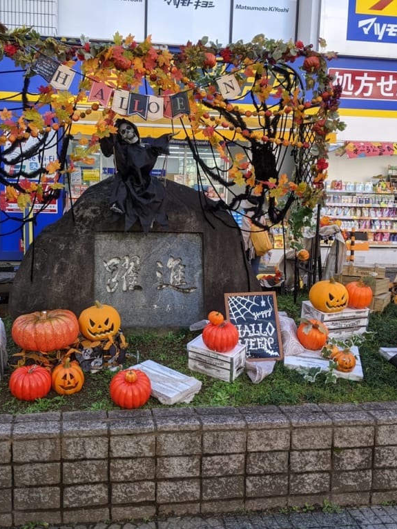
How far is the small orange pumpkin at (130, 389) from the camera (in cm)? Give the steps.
Edge pixels: (109, 389), (151, 389)
Actual span ≈ 30.1 cm
Span in the image = 151 − 109 = 42 px
Focal length ≈ 480 px
Depth = focal length × actual span ÷ span in the image = 480 × 30.1 ÷ 42 = 344.0 cm
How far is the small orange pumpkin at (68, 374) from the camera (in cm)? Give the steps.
Edge pixels: (68, 357), (68, 395)
Actual span ≈ 29.7 cm
Span in the image = 395 − 357 = 38 px
Depth = focal length × actual span ÷ span in the image = 480 × 29.7 ÷ 38 = 375.2 cm
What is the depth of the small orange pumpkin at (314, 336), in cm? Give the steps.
Edge pixels: (296, 334), (328, 334)
Actual span ≈ 29.5 cm
Span in the image = 328 − 296 = 32 px
Depth = focal length × actual span ÷ span in the image = 480 × 29.5 ÷ 32 = 442.5 cm
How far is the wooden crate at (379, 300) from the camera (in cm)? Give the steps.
Edge pixels: (380, 294), (380, 312)
Actual span ≈ 23.0 cm
Span in the image = 312 − 294 = 18 px
Depth = focal length × actual span ÷ span in the image = 480 × 23.0 ÷ 18 = 613.3 cm
